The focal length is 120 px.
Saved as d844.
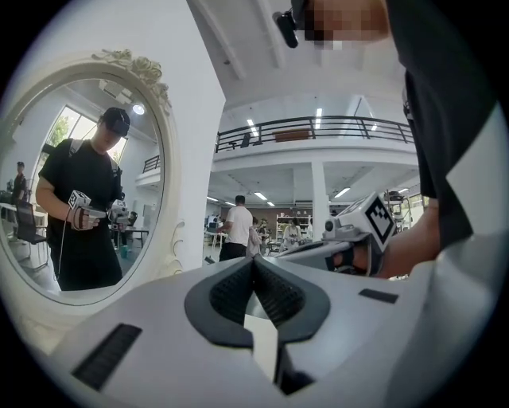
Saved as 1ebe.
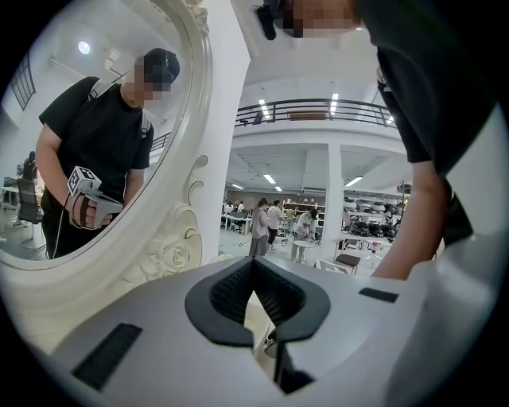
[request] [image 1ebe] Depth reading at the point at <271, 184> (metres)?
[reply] 4.58
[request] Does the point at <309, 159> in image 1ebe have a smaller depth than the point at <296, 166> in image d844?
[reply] No
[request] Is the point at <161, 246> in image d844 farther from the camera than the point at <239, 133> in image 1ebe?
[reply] No
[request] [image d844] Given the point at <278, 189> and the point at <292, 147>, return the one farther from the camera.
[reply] point at <278, 189>
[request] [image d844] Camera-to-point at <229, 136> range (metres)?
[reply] 3.04
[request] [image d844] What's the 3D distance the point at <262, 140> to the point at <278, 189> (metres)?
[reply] 1.80
